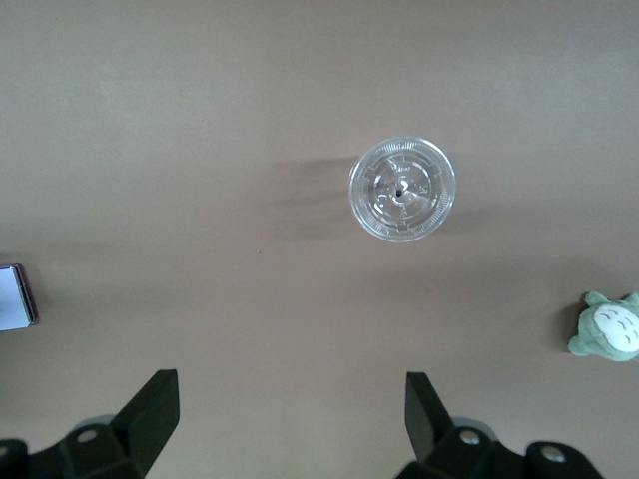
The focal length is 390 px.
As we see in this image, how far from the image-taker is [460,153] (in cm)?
49.0

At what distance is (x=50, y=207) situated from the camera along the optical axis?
1.612 ft

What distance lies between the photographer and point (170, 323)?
536 millimetres

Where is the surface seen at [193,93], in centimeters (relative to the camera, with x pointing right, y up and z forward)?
(-15.5, 17.8, 46.3)

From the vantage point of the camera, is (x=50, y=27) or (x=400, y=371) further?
(x=400, y=371)

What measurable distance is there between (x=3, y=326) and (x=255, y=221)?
36.4cm

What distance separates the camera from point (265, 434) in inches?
23.07

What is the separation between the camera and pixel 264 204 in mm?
499

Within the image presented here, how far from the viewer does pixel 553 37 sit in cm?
46.0

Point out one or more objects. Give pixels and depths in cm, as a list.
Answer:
- plush [608,327]: 49.4 cm

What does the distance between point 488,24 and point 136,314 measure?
0.585 meters

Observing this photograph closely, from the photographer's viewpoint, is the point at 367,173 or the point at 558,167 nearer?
the point at 367,173

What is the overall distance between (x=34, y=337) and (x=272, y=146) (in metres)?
0.428

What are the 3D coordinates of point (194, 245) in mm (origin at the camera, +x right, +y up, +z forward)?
(-169, -6, 510)

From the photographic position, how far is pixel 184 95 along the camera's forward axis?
1.521 ft

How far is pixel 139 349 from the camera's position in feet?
1.788

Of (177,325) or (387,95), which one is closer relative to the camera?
(387,95)

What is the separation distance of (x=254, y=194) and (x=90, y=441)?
409 mm
